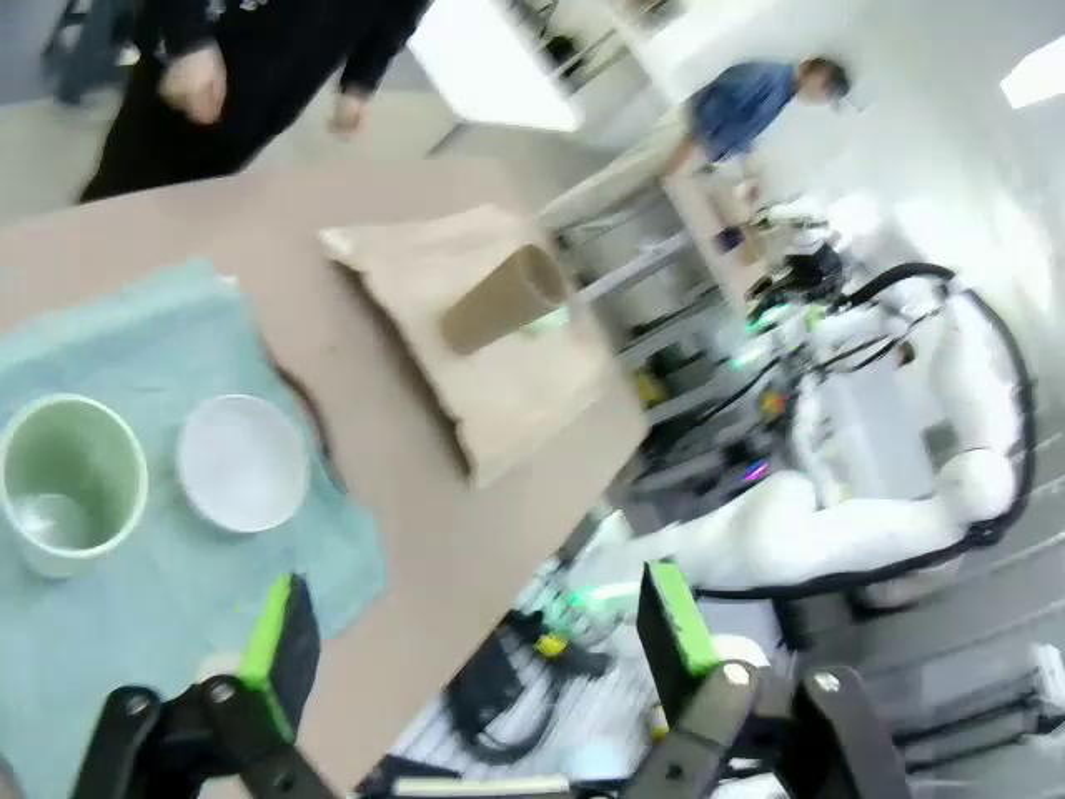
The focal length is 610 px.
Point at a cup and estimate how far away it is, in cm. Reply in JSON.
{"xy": [523, 290], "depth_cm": 65.3}
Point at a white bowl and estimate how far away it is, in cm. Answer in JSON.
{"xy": [242, 453], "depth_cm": 48.9}
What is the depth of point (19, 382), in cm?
34.4
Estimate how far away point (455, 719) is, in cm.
72.4
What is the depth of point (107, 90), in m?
1.236
